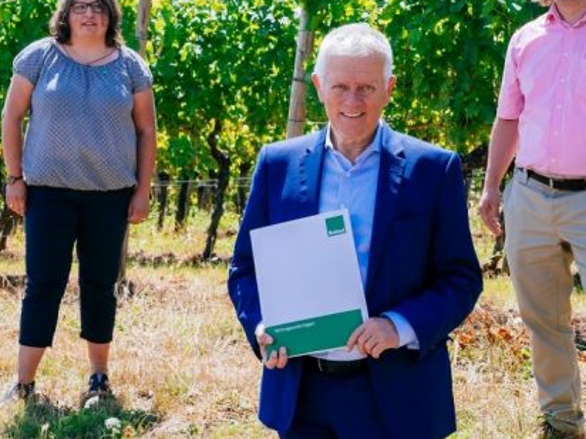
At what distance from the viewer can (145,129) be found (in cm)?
491

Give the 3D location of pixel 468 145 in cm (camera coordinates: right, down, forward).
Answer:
(138, -58, 840)

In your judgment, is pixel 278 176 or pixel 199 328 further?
pixel 199 328

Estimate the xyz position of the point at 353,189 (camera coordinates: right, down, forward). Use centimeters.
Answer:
(14, -7, 254)

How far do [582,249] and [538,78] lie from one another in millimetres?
688

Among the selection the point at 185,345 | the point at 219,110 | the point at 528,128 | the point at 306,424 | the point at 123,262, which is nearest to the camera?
the point at 306,424

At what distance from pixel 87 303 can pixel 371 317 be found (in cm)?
271

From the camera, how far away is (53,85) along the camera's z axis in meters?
4.68

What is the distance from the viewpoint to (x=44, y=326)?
4.83m

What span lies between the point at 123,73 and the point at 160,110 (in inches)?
332

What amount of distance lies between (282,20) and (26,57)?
7884 mm

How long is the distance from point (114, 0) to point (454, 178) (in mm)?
2694

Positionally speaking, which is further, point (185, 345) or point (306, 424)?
point (185, 345)

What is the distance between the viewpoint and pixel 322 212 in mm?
2505

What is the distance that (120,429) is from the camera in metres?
4.41

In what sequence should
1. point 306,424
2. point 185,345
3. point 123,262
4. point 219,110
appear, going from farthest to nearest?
point 219,110 → point 123,262 → point 185,345 → point 306,424

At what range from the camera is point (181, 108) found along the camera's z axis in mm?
13161

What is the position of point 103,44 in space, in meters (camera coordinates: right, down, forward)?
(-0.88, -0.81, 4.81)

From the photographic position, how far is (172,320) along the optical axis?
22.1ft

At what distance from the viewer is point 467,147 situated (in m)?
8.32

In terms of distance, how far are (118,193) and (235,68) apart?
7.89 metres

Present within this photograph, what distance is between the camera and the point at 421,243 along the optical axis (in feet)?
8.19

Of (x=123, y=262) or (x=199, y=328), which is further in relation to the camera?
(x=123, y=262)
